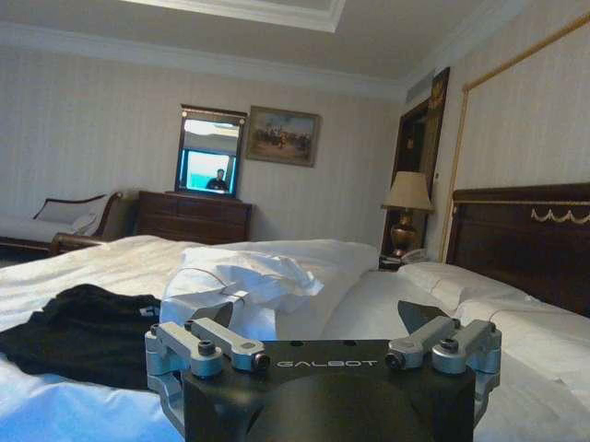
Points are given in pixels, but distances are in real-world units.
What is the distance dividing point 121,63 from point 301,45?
6.701 feet

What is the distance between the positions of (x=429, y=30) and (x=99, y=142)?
351.5cm

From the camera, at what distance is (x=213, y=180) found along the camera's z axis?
411.1 cm

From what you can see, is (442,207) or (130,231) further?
(130,231)

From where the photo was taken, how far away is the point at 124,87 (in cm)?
401.0

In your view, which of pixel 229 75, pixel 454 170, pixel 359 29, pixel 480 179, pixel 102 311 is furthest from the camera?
pixel 229 75

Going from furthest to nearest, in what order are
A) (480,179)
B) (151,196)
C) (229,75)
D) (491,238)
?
(229,75) > (151,196) > (480,179) > (491,238)

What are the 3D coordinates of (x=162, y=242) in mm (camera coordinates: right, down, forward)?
(-788, 102, 2119)

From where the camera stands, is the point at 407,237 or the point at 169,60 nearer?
the point at 407,237

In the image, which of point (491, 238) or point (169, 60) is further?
point (169, 60)

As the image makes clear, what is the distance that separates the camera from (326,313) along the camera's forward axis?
1.17 meters

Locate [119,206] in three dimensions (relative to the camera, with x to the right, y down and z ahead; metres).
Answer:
(-1.720, -0.177, 3.492)

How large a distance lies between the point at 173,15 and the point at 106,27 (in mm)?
938

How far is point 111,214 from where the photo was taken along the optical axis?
3429mm

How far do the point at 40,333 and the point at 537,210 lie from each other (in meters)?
1.97

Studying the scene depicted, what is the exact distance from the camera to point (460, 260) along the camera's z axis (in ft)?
7.89

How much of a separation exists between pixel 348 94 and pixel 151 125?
223.9cm

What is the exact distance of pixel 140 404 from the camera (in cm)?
61.6

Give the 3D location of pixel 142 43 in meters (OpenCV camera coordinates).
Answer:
(-1.706, -1.989, 3.964)

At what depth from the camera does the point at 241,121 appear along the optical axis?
4.07m

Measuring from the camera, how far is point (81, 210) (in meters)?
3.92

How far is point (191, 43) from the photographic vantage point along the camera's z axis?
12.464 ft

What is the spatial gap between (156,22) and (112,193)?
1.67 m
